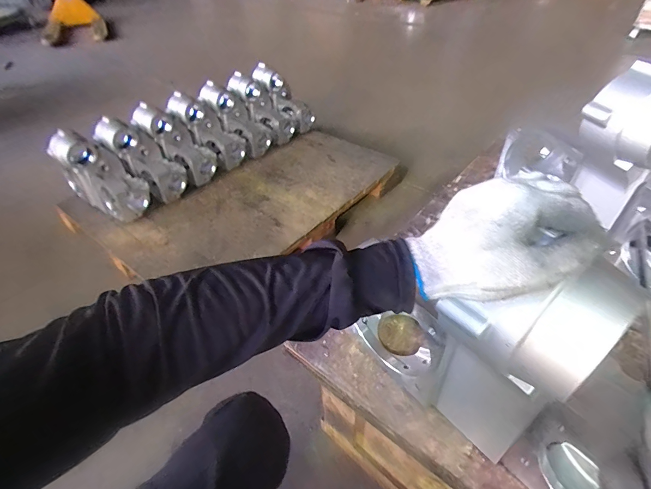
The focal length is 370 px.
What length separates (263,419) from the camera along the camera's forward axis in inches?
22.82

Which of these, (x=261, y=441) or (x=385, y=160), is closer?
(x=261, y=441)

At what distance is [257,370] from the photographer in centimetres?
112.2

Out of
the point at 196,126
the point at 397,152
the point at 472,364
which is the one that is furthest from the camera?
the point at 397,152

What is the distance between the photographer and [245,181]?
1687 millimetres

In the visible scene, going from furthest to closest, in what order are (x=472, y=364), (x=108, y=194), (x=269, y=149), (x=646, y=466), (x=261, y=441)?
1. (x=269, y=149)
2. (x=108, y=194)
3. (x=261, y=441)
4. (x=472, y=364)
5. (x=646, y=466)

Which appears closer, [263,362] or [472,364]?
[472,364]

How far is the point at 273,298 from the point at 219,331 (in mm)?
46

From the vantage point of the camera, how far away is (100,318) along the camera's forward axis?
0.248 meters

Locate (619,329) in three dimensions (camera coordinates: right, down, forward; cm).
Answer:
(19.5, 5.7, 24.4)

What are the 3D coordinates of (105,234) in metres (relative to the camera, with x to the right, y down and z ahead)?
(-0.918, -0.040, 1.530)

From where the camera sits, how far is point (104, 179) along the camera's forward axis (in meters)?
1.457

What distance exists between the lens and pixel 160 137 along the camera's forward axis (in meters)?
1.602

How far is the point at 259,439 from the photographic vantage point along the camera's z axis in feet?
1.869

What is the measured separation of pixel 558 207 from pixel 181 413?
1092mm

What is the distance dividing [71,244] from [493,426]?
169.0 cm

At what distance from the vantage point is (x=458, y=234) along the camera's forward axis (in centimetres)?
26.8

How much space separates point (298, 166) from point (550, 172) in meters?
1.175

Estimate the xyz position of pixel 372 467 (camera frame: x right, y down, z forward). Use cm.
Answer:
(11.2, 53.3, 87.7)

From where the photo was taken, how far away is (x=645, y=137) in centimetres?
54.4

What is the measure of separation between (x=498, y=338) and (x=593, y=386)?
14.9 cm

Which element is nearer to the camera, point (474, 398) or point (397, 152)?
point (474, 398)

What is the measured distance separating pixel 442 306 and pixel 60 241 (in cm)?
172.4
